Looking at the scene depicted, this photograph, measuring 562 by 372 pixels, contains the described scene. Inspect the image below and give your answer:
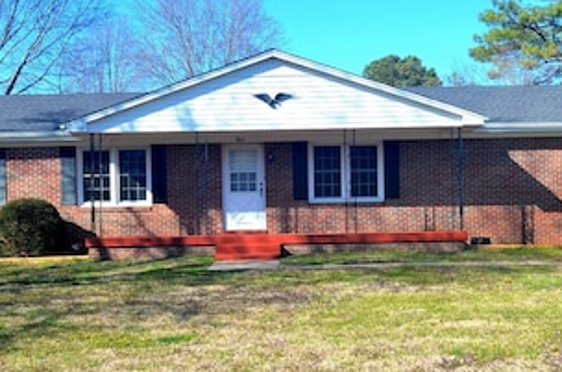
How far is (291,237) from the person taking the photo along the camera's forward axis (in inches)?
610

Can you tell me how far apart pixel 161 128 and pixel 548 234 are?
891cm

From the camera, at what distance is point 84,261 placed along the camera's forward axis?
596 inches

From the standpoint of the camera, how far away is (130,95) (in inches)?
709

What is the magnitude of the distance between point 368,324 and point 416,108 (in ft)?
28.8

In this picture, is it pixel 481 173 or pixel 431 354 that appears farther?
pixel 481 173

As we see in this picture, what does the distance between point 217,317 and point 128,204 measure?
9512 millimetres

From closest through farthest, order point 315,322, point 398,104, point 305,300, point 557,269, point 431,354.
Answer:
1. point 431,354
2. point 315,322
3. point 305,300
4. point 557,269
5. point 398,104

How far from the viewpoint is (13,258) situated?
15.8 m

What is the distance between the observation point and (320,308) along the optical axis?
8.11m

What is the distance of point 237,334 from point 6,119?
12.6 meters

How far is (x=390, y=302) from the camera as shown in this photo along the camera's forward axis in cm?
832

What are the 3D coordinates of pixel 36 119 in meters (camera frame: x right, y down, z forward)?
(-5.76, -1.55, 17.43)

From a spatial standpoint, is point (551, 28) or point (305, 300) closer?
point (305, 300)

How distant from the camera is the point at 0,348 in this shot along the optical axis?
641cm

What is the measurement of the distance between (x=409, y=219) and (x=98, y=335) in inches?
429

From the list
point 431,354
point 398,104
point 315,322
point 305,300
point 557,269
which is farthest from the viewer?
point 398,104

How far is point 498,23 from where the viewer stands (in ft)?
114

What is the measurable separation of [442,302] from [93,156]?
9905mm

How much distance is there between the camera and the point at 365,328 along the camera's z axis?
687 cm

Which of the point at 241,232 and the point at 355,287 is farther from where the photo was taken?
the point at 241,232

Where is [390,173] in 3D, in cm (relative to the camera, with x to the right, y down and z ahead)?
(251, -28, 1664)

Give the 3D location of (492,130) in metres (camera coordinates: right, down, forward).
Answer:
(4.69, -1.21, 16.20)
